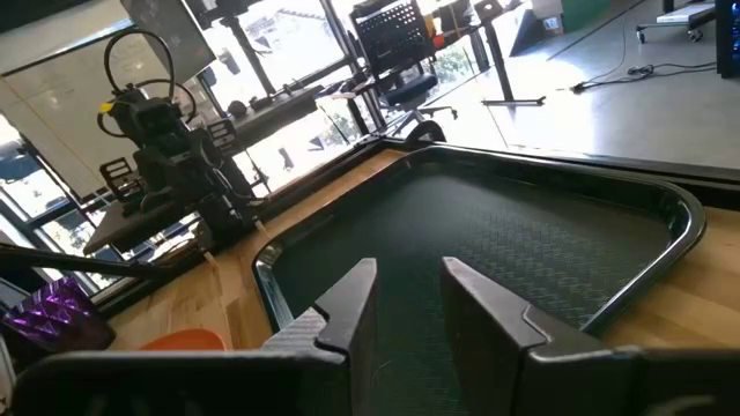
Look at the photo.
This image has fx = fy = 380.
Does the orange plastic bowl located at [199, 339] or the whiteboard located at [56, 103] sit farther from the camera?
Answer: The whiteboard, I'd say.
